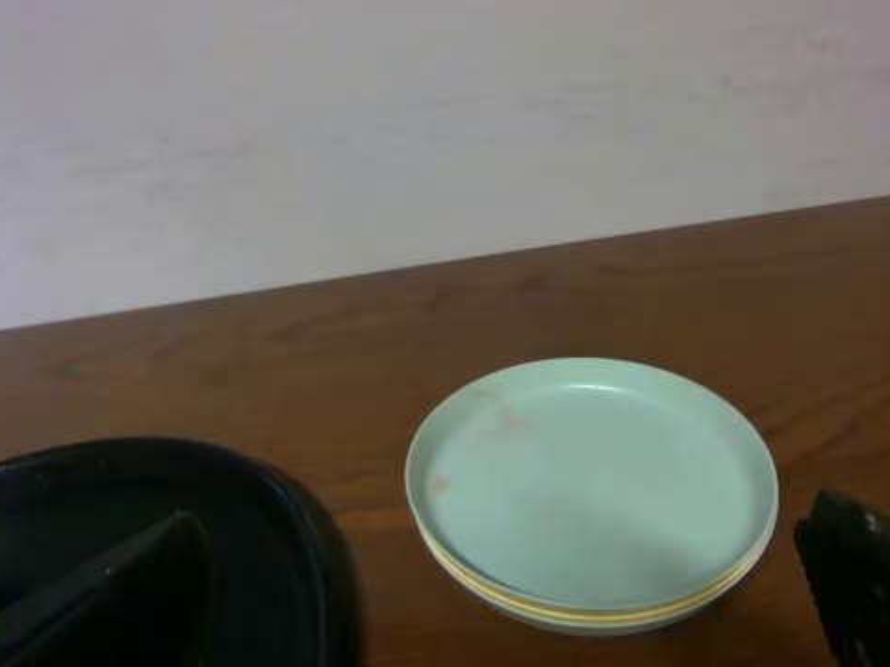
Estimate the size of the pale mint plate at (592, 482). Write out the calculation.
True size ≈ 18.4 cm
Edges: (408, 492), (777, 492)
Apparent size = 777 - 408 = 369 px
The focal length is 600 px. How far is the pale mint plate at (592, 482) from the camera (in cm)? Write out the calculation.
Depth = focal length · true size / apparent size = 600 · 18.4 / 369 = 29.9 cm
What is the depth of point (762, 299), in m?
0.489
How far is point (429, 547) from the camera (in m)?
0.310
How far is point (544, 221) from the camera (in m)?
0.615
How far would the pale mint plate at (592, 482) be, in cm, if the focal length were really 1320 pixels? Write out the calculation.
Depth = focal length · true size / apparent size = 1320 · 18.4 / 369 = 65.8 cm
